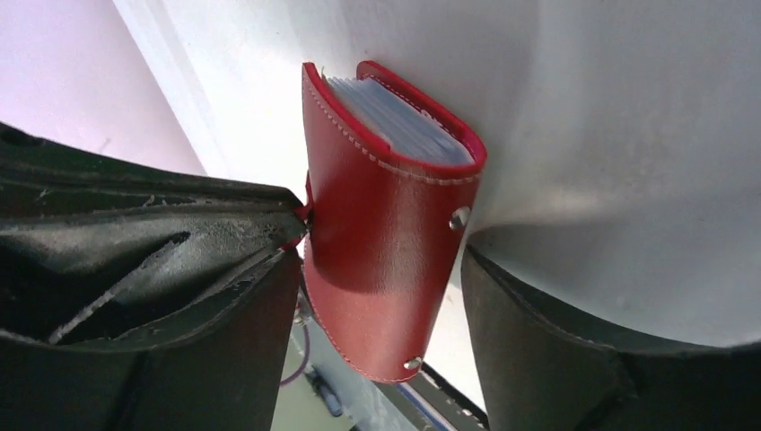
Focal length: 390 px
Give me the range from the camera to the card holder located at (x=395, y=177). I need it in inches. It's about 3.8 inches away.
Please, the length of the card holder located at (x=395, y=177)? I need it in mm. 114 millimetres, roughly.
